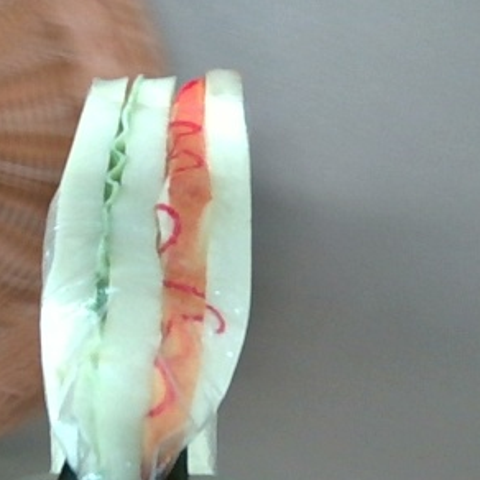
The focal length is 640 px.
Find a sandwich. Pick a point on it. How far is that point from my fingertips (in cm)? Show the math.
Where the fingertips would meet: at (136, 446), depth: about 16.3 cm
Sandwich: at (148, 293), depth: about 13.3 cm
Forward = object depth - fingertip depth = 13.3 - 16.3 = -3.0 cm
Right of the fingertips: about 0.5 cm
Down from the fingertips: about -4.2 cm
Distance = sqrt(forward^2 + right^2 + down^2) = sqrt((-3.0)^2 + 0.5^2 + (-4.2)^2) = 5.2 cm
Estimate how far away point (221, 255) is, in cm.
13.8
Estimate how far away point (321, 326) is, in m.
0.326
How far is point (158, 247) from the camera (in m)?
0.137
